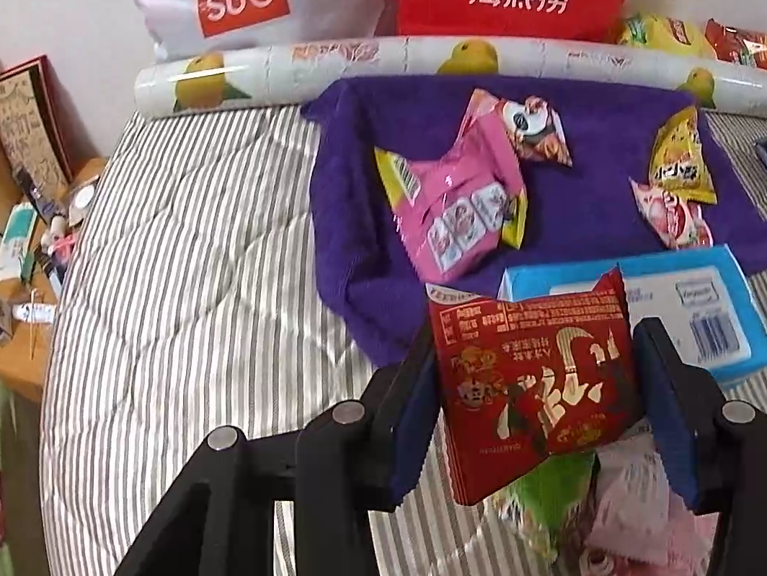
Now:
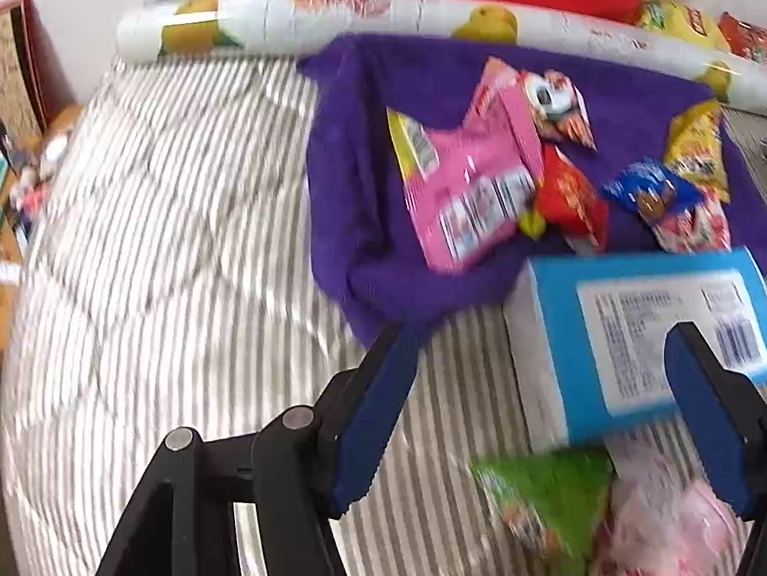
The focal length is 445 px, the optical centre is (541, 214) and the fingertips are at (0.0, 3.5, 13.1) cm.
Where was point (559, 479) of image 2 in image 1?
[541, 468]
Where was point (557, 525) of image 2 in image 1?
[533, 507]
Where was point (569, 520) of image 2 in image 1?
[544, 502]
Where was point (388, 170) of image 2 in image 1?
[381, 198]
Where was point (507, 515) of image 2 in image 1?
[495, 502]
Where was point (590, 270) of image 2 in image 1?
[563, 274]
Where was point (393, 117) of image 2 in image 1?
[381, 151]
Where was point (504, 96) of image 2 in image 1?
[483, 124]
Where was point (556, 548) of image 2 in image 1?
[533, 534]
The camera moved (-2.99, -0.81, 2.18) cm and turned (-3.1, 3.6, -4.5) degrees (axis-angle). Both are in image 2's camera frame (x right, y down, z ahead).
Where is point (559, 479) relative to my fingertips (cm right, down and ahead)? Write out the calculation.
In image 1: (541, 468)
Lens distortion: too large to triangulate
Estimated depth ≈ 16.8 cm
Right of the camera ≈ 0.8 cm
Down from the camera ≈ 11.5 cm
From the fingertips = (right, down, depth) − fingertips = (0.8, 11.5, 16.8) − (0.0, 3.5, 13.1) = (0.8, 8.0, 3.7) cm
Between the fingers? no
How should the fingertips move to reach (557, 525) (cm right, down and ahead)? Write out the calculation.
In image 1: (533, 507)
Lens distortion: too large to triangulate
Estimated depth ≈ 14.5 cm
Right of the camera ≈ 0.6 cm
Down from the camera ≈ 12.3 cm
From the fingertips = (right, down, depth) − fingertips = (0.6, 12.3, 14.5) − (0.0, 3.5, 13.1) = (0.6, 8.8, 1.4) cm
Between the fingers? no
